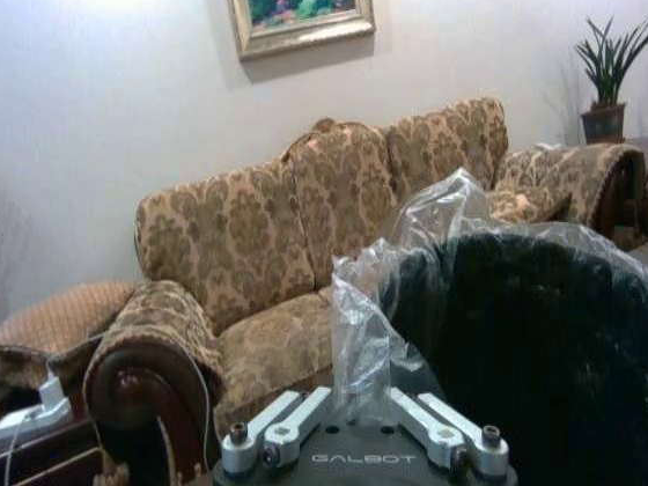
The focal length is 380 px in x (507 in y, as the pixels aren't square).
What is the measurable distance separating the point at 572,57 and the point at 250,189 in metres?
2.50

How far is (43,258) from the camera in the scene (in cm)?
184.3

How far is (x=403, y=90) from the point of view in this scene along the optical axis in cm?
235.8

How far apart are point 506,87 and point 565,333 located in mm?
2671

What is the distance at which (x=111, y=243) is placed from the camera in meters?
1.93

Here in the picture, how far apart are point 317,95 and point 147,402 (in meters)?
1.54

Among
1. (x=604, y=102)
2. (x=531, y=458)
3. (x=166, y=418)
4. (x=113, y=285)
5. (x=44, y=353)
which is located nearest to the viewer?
(x=531, y=458)

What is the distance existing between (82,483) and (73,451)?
0.281ft

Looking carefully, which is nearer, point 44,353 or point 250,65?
point 44,353

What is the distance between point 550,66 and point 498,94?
0.49 metres

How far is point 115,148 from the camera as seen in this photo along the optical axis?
1906 millimetres

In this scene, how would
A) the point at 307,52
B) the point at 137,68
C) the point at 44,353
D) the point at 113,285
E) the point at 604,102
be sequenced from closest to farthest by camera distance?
the point at 44,353 → the point at 113,285 → the point at 137,68 → the point at 307,52 → the point at 604,102

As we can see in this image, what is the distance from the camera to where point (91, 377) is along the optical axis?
1122mm

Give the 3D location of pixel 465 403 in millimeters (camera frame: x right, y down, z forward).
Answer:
(125, 106, 324)

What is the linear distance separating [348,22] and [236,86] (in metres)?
0.72

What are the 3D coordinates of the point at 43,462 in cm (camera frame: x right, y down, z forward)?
(-88.8, 52.1, 118.2)

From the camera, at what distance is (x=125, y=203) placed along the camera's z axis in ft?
6.35

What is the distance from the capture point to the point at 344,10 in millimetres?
2214

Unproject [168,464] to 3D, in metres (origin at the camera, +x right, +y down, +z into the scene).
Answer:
(-0.514, 0.549, 1.227)

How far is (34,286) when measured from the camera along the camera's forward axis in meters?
1.84

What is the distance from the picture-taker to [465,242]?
320 millimetres

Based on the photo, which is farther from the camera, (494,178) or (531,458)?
(494,178)

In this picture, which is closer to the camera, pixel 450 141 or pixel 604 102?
pixel 450 141
